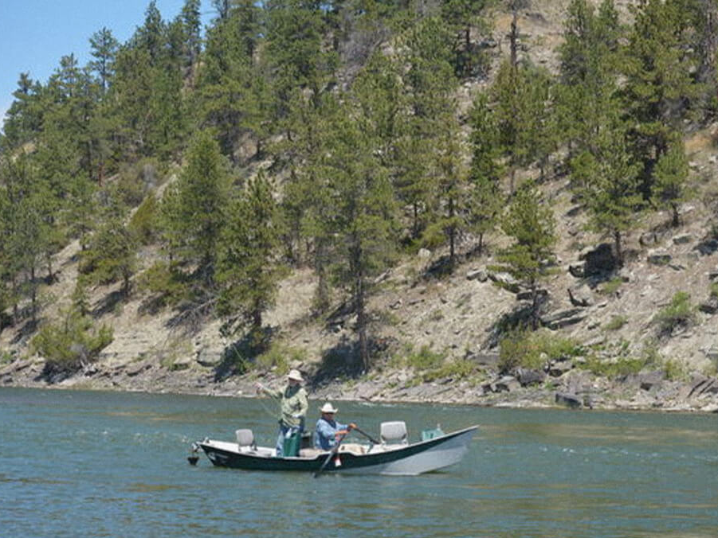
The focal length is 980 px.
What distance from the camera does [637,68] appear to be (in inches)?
2406

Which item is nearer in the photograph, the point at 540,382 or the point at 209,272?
the point at 540,382

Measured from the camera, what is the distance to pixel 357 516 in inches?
857

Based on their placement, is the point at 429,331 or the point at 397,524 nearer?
the point at 397,524

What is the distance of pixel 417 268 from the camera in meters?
70.9

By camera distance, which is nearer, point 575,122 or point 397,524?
point 397,524

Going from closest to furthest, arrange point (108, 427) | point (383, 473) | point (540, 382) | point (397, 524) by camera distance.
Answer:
point (397, 524) → point (383, 473) → point (108, 427) → point (540, 382)

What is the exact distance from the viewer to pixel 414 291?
68319 mm

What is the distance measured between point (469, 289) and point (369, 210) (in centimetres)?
842

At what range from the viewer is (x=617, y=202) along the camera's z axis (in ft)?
190

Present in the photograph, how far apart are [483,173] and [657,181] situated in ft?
43.9

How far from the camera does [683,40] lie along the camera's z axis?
67.2 metres

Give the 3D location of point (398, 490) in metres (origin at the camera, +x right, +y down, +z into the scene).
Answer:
(1.01, 5.75, 25.50)

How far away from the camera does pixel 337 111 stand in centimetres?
7838

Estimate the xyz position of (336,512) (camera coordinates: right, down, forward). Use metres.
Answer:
(-0.51, 5.55, 22.49)

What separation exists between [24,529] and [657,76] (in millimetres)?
50839

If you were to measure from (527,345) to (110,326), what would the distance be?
122ft

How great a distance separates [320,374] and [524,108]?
2501 cm

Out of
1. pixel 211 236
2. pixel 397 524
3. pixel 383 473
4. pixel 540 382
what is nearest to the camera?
pixel 397 524

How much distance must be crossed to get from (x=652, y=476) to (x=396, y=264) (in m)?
45.3

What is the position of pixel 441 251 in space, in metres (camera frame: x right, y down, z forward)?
(6.05, -1.31, 71.71)

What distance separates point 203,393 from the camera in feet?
215

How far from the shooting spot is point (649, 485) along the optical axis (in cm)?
2580
